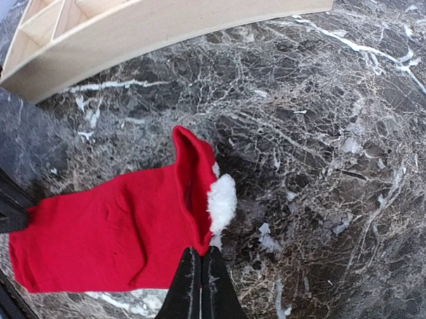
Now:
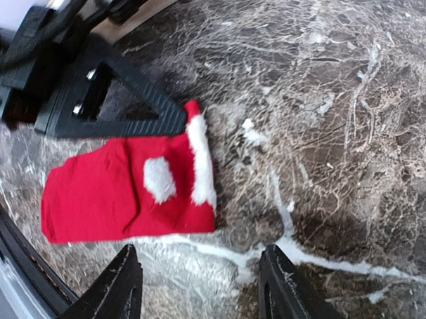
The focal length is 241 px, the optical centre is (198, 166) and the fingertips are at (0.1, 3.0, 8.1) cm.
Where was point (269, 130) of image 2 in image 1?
[285, 240]
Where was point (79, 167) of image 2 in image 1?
[61, 210]
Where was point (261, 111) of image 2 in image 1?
[281, 218]
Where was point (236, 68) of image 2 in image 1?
[264, 159]
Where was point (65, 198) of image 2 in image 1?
[47, 245]
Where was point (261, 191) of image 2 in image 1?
[265, 295]
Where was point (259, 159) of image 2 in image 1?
[269, 266]
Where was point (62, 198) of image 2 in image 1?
[42, 244]
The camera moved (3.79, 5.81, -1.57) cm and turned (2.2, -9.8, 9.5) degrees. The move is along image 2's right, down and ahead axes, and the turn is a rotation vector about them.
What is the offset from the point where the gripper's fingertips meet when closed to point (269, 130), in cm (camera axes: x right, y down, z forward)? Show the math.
Match in image 1: (285, 240)
Lens distortion: noticeable, but triangulation still works here
With the camera's turn undone = (285, 240) rotated by (-2.2, 9.8, -9.5) degrees = (350, 237)
Disparity in y = 237 − 130 = 107 px
Pixels from centre = 237 − 166 = 71 px
Depth = (focal length × move down − pixels from centre × move ahead) / disparity = (241 × 5.81 − 71 × (-1.57)) / 107 = (1400.21 − (-111.47)) / 107 = 1511.68 / 107 = 14.1 cm
Right of the camera ≈ 4.3 cm
Down from the camera ≈ -2.2 cm
Offset = (right, down, depth) − fingertips = (4.3, -2.2, 14.1) − (0.1, 3.0, 8.1) = (4.2, -5.2, 6.0) cm
Between the fingers? no
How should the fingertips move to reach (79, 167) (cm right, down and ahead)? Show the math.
Match in image 1: (61, 210)
Lens distortion: too large to triangulate
Depth by eye ≈ 19.3 cm
Right of the camera ≈ -10.4 cm
Down from the camera ≈ 0.2 cm
Offset = (right, down, depth) − fingertips = (-10.4, 0.2, 19.3) − (0.1, 3.0, 8.1) = (-10.5, -2.8, 11.2) cm
Between the fingers? no
